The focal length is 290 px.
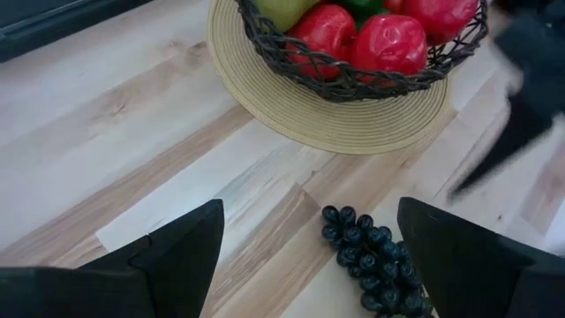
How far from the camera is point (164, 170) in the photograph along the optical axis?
306mm

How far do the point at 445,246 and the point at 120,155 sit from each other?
1.038 feet

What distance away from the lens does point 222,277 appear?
0.276 m

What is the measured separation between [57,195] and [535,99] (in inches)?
15.14

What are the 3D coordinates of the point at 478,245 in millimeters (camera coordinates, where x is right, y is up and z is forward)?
(46, -20, 67)

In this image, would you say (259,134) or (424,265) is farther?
(259,134)

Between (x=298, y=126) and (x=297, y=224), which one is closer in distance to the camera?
(x=297, y=224)

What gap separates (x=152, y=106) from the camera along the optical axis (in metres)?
0.332

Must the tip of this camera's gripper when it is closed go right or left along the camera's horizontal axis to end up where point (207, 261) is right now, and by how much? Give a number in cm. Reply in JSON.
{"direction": "left", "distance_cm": 3.4}

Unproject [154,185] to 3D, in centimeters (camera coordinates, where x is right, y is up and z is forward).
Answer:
(-13.7, -2.5, 29.8)

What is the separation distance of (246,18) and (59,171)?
0.247m

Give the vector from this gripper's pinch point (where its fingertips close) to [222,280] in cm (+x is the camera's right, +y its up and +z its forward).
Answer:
(-7.0, -9.5, 16.6)

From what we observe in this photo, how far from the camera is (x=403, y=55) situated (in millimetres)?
289

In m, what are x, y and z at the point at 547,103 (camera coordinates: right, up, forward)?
(0.140, 0.031, 0.151)

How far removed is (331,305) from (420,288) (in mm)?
92

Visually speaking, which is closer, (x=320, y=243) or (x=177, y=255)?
(x=177, y=255)

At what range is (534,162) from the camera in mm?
409

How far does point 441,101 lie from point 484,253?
16.37 inches

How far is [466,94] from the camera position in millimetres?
438

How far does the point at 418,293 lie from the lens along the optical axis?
283mm

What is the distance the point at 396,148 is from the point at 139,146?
310 mm

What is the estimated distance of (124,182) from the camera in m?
0.294

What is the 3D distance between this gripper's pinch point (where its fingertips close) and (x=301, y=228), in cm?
20.6

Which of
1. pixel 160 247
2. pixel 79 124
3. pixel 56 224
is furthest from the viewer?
pixel 79 124

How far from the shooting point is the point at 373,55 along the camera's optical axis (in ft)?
0.976

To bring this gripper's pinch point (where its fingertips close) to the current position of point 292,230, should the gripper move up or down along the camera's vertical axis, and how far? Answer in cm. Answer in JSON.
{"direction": "down", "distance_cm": 5.4}

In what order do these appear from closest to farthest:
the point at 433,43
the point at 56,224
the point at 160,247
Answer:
the point at 160,247
the point at 56,224
the point at 433,43
